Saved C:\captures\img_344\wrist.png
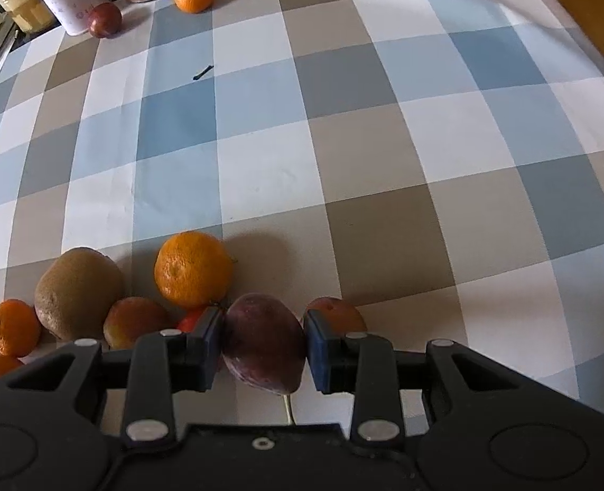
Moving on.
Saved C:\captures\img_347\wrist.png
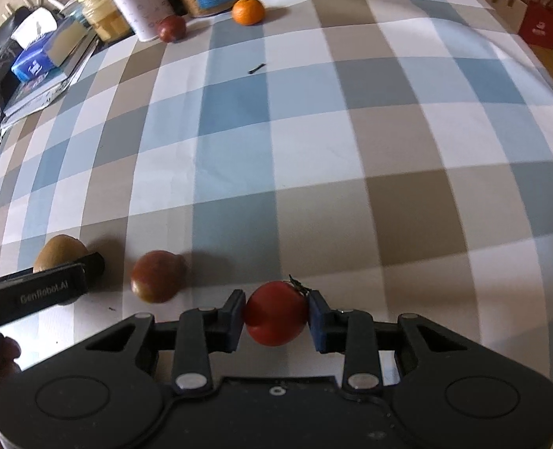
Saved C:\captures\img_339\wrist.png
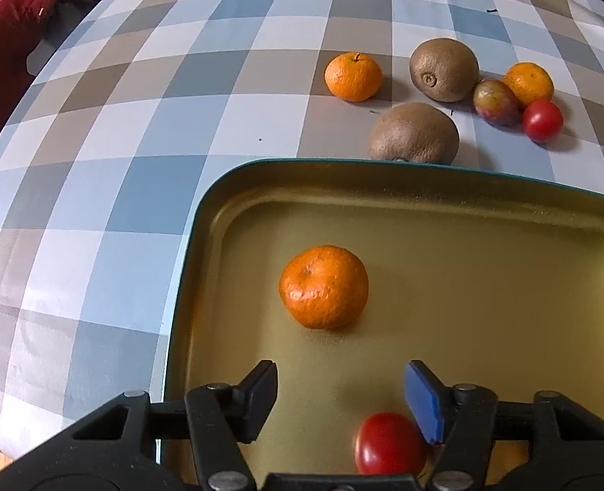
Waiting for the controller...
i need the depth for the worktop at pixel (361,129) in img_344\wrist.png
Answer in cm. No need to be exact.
25cm
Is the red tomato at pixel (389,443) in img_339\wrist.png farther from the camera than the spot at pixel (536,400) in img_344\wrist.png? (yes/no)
yes
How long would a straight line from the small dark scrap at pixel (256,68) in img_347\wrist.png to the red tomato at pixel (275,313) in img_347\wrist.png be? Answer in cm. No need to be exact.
24cm
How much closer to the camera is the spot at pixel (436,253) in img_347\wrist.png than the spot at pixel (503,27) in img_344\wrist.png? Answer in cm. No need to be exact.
9cm
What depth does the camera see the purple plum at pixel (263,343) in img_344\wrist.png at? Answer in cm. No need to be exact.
13cm
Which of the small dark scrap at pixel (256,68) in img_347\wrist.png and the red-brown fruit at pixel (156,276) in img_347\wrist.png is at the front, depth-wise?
the red-brown fruit
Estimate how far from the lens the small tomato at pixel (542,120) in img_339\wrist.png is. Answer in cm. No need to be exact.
24cm
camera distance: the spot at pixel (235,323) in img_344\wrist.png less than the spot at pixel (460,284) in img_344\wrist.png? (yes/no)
yes
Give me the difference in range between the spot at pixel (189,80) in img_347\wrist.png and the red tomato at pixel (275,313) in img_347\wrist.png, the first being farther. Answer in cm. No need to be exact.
15cm
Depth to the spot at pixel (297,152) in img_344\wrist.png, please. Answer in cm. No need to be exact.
25cm
